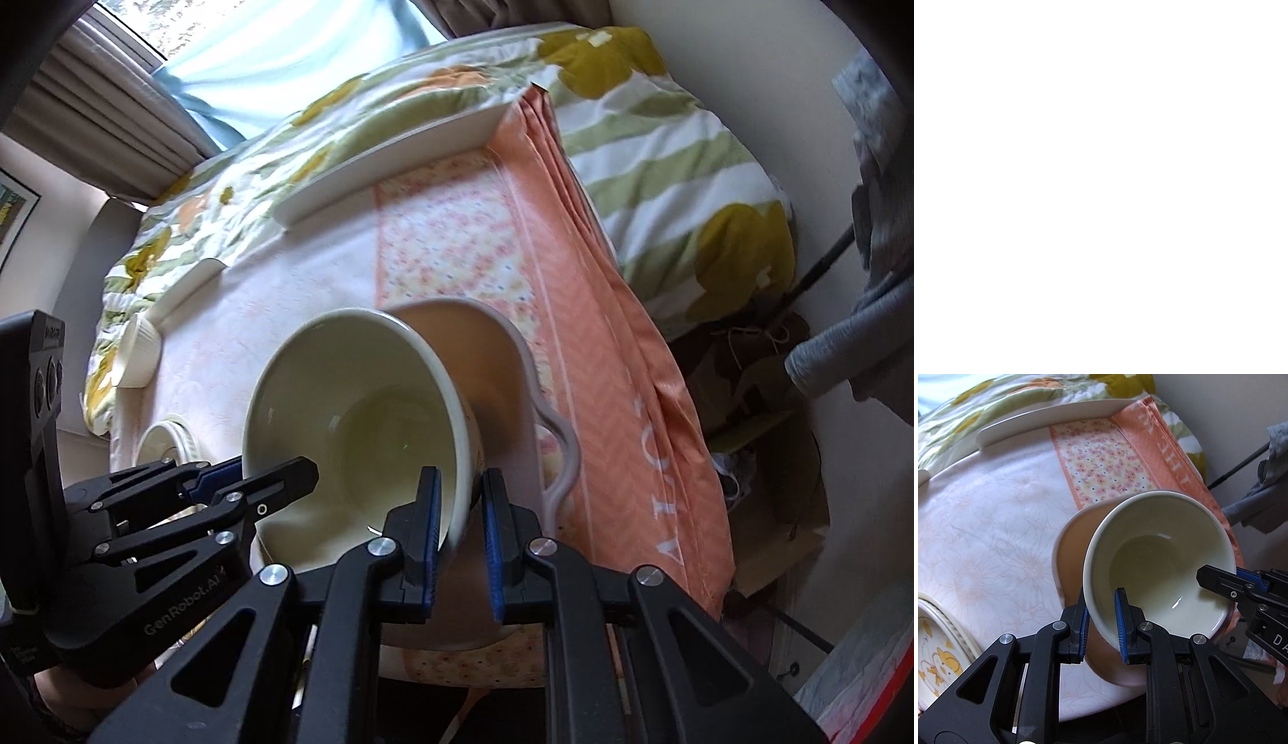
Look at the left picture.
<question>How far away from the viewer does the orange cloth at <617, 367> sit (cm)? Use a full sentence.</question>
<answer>Along the camera's viewing axis, the orange cloth at <617, 367> is 16.9 cm out.</answer>
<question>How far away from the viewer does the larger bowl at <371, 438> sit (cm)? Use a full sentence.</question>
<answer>Along the camera's viewing axis, the larger bowl at <371, 438> is 15.8 cm out.</answer>
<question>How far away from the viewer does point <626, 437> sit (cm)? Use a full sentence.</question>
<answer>Along the camera's viewing axis, point <626, 437> is 15.8 cm out.</answer>
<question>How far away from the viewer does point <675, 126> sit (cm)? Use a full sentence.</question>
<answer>Along the camera's viewing axis, point <675, 126> is 36.2 cm out.</answer>
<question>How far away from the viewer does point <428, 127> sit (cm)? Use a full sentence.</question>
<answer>Along the camera's viewing axis, point <428, 127> is 23.3 cm out.</answer>
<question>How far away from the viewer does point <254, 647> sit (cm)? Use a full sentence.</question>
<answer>Along the camera's viewing axis, point <254, 647> is 4.2 cm out.</answer>
